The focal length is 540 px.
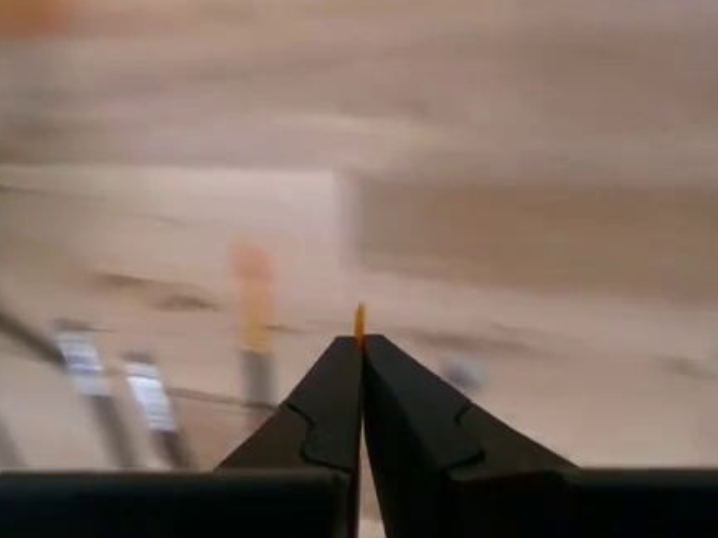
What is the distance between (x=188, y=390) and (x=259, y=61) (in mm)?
135

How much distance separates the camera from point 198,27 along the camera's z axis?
164mm

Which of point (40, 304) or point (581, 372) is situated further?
point (40, 304)

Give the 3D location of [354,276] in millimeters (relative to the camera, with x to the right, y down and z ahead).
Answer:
(-2, 2, 176)

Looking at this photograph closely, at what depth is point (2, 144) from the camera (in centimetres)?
20.8

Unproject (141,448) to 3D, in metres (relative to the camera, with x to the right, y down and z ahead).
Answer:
(-0.102, 0.084, 0.243)

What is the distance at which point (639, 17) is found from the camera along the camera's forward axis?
129 mm

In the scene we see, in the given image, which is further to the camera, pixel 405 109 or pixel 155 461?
pixel 155 461

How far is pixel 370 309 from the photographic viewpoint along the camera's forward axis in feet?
0.587

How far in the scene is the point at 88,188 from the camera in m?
0.201

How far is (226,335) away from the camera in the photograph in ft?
0.664

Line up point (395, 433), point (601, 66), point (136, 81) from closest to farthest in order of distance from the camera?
point (395, 433), point (601, 66), point (136, 81)

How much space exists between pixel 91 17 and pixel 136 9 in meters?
0.020

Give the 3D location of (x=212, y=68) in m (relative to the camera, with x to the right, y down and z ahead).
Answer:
(-0.047, -0.064, 0.167)

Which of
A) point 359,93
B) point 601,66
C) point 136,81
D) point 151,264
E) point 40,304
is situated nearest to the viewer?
point 601,66

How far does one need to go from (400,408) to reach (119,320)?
181 millimetres

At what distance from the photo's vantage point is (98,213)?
204mm

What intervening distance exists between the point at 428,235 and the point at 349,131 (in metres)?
0.039

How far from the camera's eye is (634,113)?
0.136m

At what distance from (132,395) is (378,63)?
0.177 m

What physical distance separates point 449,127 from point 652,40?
5.1 centimetres

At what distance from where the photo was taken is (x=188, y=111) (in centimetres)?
17.5

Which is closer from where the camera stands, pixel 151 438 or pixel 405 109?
pixel 405 109
